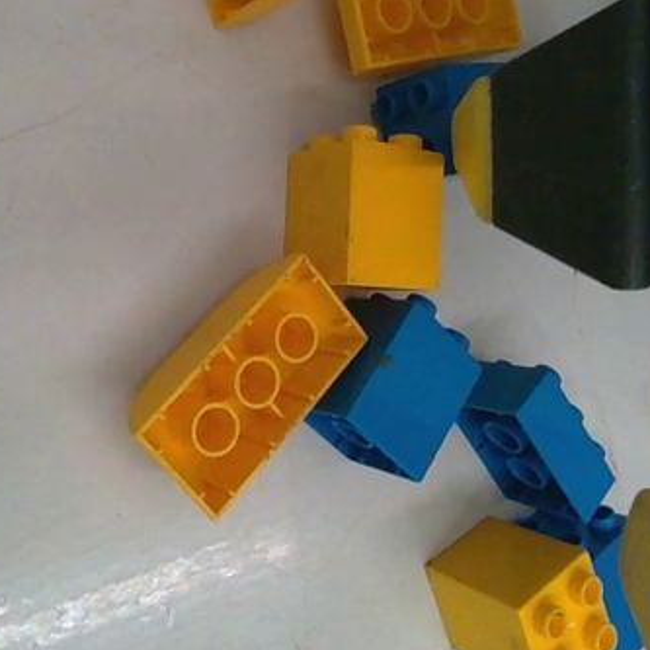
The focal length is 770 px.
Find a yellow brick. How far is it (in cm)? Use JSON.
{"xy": [364, 194], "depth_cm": 20.0}
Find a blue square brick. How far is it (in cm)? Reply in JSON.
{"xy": [389, 412], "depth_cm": 20.1}
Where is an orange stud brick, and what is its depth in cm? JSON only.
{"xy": [424, 8], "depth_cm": 23.4}
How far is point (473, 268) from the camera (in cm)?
25.9
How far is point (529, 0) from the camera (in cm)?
27.8
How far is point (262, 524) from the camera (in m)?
0.218
